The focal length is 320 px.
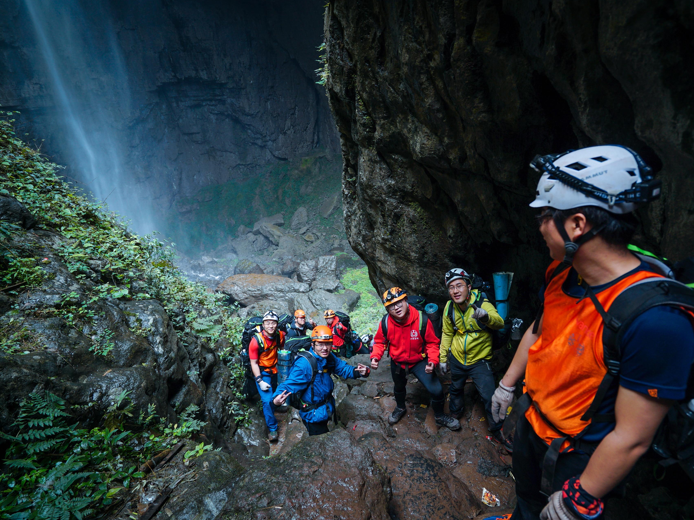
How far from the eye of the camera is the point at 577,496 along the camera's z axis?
142 cm

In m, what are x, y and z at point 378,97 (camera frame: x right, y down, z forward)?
(0.53, -2.57, 5.05)

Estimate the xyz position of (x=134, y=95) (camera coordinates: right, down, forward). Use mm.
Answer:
(-19803, -15557, 32772)

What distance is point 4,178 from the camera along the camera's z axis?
22.3ft

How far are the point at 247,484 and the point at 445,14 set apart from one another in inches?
180

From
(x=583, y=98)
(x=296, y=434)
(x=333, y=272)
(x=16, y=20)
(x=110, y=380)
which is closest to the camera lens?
(x=583, y=98)

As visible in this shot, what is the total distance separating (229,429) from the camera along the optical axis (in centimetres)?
587

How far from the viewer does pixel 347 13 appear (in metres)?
4.81

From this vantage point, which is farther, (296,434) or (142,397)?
(296,434)

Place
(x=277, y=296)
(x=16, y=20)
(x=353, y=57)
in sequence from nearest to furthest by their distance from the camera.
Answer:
1. (x=353, y=57)
2. (x=277, y=296)
3. (x=16, y=20)

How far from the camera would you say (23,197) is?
6709 millimetres

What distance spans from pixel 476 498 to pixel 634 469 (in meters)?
1.65

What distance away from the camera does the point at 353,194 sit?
7.57m

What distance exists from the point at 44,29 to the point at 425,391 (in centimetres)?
3967

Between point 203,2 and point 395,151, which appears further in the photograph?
point 203,2

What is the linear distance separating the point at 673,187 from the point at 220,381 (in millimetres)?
7131

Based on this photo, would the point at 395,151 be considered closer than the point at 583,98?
No

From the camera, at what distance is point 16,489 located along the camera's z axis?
2.86 meters

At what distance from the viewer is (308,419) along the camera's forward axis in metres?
4.66

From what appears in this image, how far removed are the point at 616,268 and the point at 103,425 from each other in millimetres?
4897

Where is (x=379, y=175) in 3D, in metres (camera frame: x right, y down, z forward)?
(0.64, -1.57, 5.93)

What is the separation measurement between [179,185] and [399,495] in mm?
40501

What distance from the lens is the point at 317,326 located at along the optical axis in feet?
17.0
